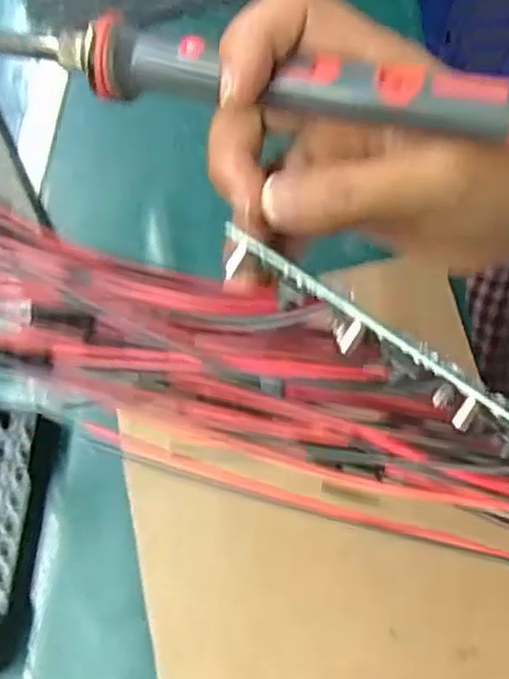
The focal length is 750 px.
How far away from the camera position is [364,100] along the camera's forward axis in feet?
0.733

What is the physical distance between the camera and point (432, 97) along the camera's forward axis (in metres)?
0.215

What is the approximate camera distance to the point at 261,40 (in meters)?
0.217

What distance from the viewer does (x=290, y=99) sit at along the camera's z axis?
0.755 ft

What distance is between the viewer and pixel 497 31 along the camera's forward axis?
1044 millimetres

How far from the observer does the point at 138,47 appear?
0.235m

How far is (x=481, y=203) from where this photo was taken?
23.0cm

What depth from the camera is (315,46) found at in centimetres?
22.3
